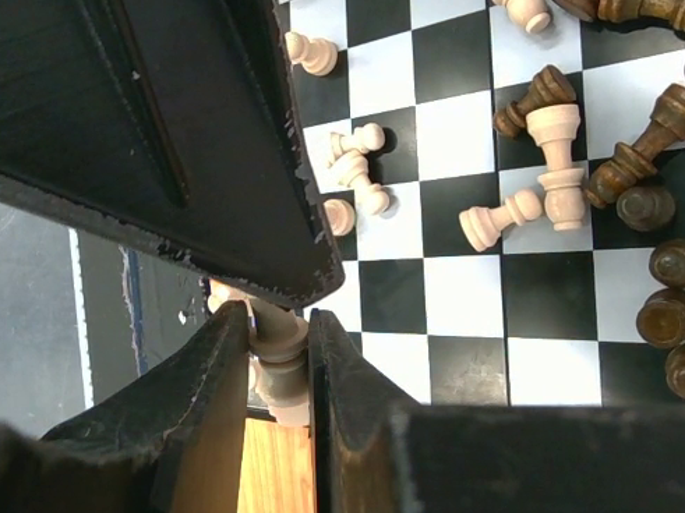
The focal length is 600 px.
Input: Is point (223, 23) less than 190 millimeters from the camera? (yes/no)
Output: Yes
Input: Guess how far point (289, 220) is from the lens. Measure in mm.
Output: 109
Input: Which one is less deep in the scene, point (682, 85) or point (399, 265)?
Output: point (682, 85)
